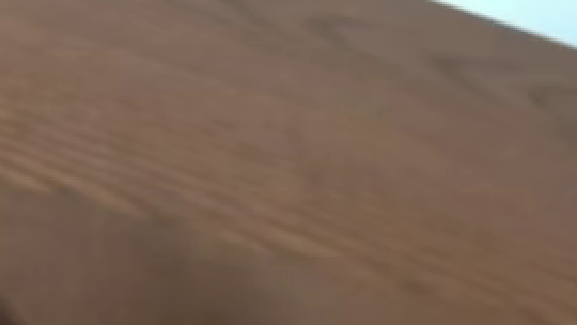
1. am i right that the surface at [308, 195] is further from camera than the surface at [86, 296]
Yes.
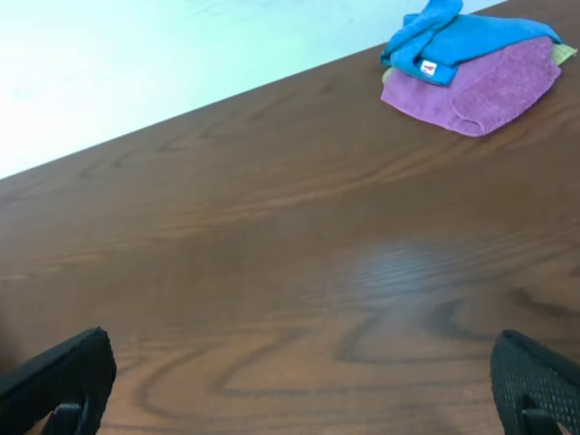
2. am i right that the surface at [227, 54] is further from camera than the surface at [119, 393]
Yes.
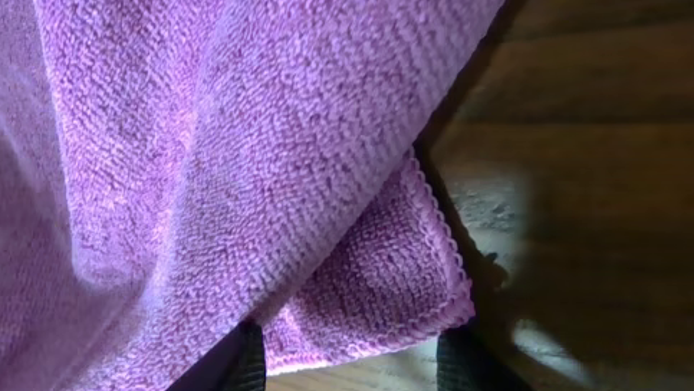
3. am i right that the surface at [319, 384] is further from camera than the surface at [253, 341]
Yes.
